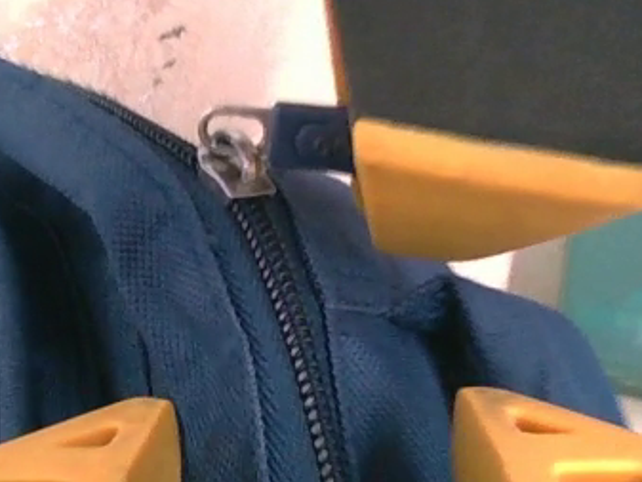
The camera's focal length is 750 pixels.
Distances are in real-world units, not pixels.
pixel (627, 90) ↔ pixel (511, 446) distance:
3.7 centimetres
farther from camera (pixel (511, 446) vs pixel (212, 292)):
pixel (212, 292)
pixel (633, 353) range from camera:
20.3 centimetres
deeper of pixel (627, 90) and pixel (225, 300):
pixel (225, 300)
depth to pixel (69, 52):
30.5 centimetres
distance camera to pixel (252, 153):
10.9 centimetres
